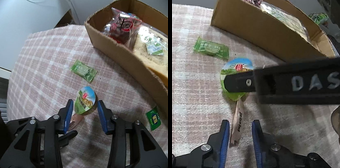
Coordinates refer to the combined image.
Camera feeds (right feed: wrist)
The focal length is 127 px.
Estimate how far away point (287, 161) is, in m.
0.063
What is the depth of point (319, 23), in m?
0.663
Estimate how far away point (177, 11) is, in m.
0.165
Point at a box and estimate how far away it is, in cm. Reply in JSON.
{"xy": [263, 24], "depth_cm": 15.9}
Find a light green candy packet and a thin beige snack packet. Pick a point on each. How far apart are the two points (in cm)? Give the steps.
Light green candy packet: pixel (211, 49), depth ≈ 15.4 cm
Thin beige snack packet: pixel (238, 121), depth ≈ 12.0 cm
Gap in the image plane ≈ 9.0 cm
Depth gap = 15.4 − 12.0 = 3.4 cm
Straight-line distance = √(gap in the image plane² + depth gap²) = √(9.0² + 3.4²) = 9.6 cm
